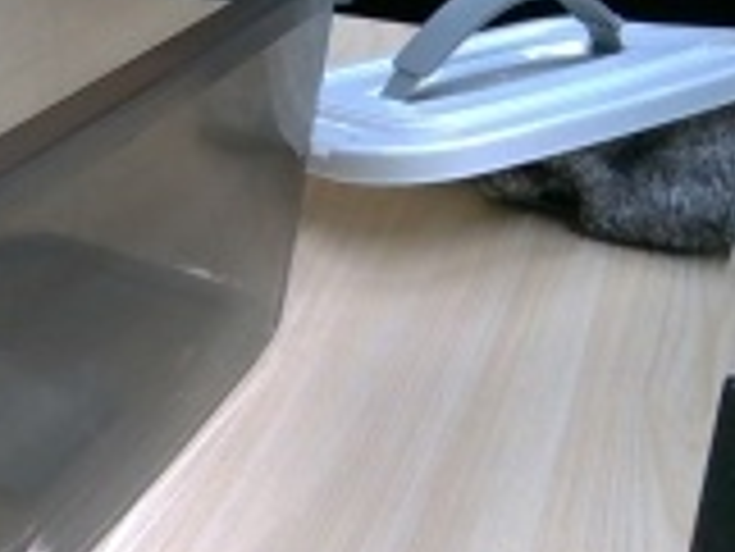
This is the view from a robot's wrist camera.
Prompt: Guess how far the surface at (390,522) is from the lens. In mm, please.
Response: That's 269 mm.

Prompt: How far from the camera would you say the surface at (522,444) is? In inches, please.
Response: The surface at (522,444) sits about 11.8 in away.

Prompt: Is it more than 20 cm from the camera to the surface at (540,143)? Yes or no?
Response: Yes.

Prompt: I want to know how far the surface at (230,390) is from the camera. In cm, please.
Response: I'd say 30.6 cm.

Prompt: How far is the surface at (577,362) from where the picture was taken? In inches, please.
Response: It's 13.3 in away.

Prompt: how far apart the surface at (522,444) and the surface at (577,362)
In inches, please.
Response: About 1.9 in.

